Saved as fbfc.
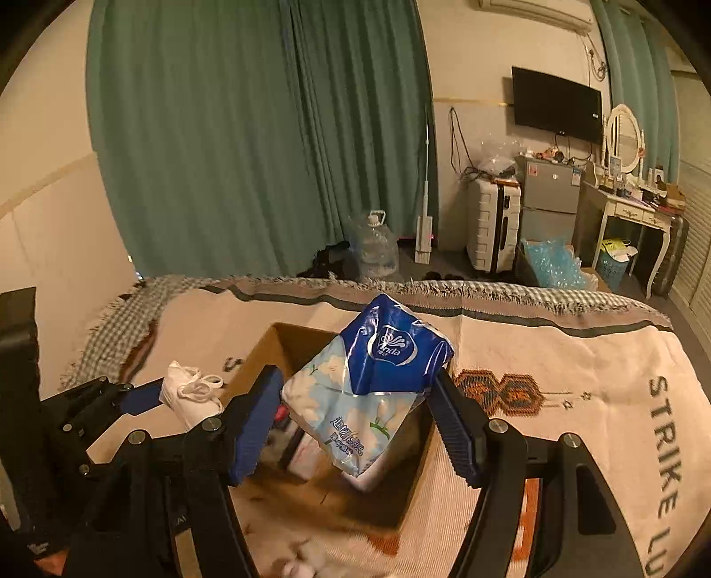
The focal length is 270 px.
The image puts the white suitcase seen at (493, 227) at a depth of 1.44 m.
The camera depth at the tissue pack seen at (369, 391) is 0.10 m.
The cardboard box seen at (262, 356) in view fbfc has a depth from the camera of 0.32 m.
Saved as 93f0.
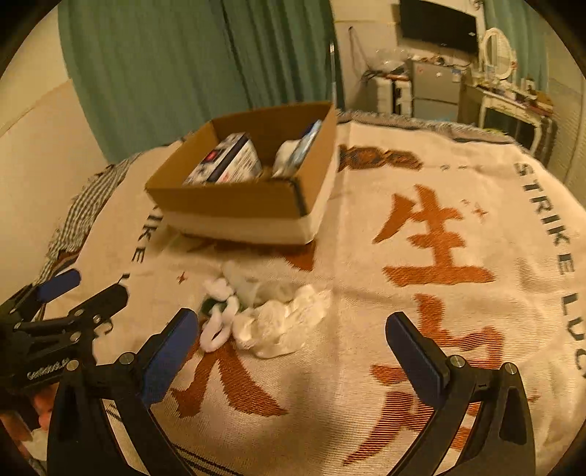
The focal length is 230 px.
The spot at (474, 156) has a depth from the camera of 0.31 m.
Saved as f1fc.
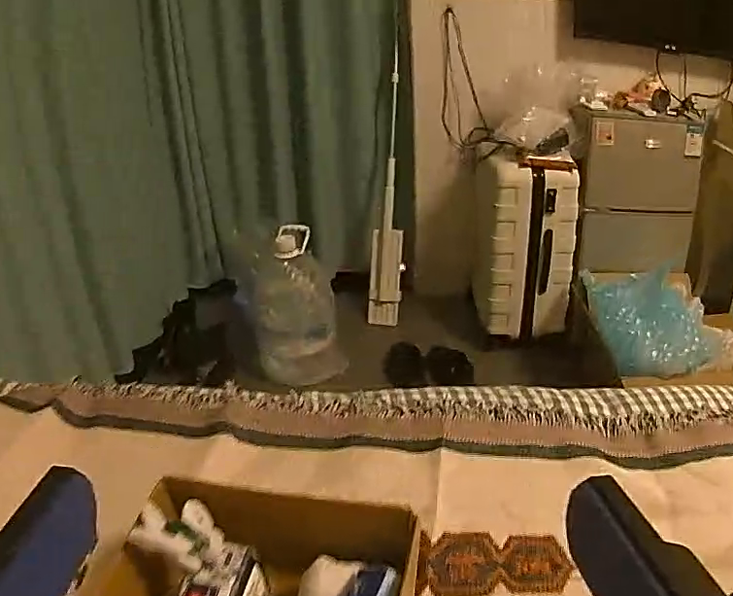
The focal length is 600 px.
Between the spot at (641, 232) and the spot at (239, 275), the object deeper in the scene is the spot at (239, 275).
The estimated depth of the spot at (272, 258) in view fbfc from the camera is 1.55 m.
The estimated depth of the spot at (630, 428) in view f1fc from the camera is 0.65 m.
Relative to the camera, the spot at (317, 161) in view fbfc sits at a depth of 1.88 m.
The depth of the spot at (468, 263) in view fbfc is 1.82 m.
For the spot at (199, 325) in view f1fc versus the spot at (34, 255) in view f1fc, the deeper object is the spot at (199, 325) in view f1fc.
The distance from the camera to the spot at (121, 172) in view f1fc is 1.80 m.
